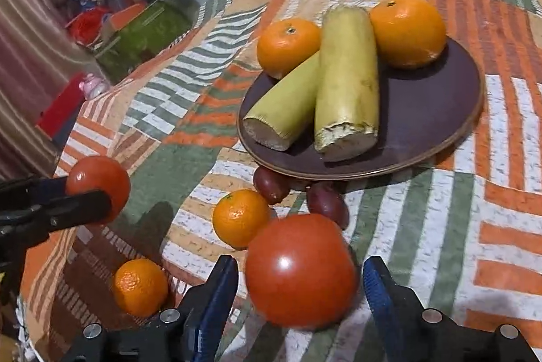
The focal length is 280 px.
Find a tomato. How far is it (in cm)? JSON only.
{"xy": [300, 271], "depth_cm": 9.6}
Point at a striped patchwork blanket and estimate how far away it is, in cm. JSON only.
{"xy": [535, 227], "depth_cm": 10.5}
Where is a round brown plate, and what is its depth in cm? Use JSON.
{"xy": [431, 106], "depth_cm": 16.0}
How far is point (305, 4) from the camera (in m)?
0.329
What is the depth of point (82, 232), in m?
0.193
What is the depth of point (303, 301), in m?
0.095
